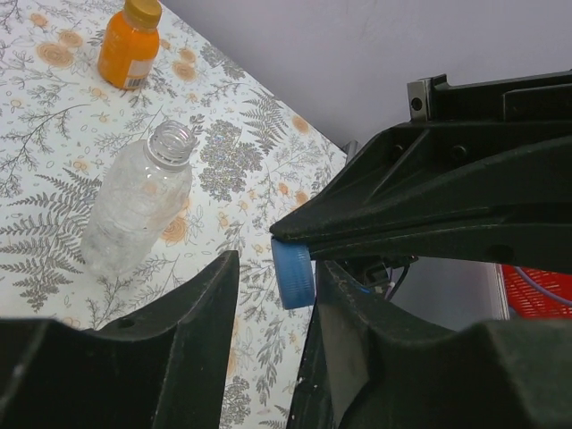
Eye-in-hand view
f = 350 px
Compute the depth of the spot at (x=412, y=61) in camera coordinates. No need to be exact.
~0.61 meters.
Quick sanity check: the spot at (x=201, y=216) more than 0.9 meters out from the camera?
Nope.
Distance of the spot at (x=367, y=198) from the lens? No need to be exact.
~0.14 meters.
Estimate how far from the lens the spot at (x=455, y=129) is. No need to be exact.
~0.14 meters.
